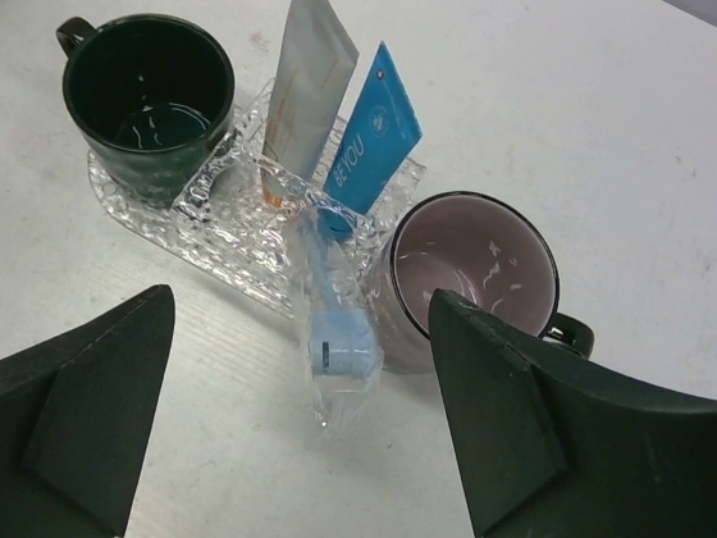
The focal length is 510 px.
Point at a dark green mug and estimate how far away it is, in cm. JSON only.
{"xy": [149, 81], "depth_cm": 32.2}
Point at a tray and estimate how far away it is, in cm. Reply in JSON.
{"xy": [197, 226], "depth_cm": 25.6}
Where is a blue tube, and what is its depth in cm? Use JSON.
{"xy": [382, 132], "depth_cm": 21.9}
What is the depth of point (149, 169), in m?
0.267
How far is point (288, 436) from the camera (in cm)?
29.7
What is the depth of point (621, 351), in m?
0.343
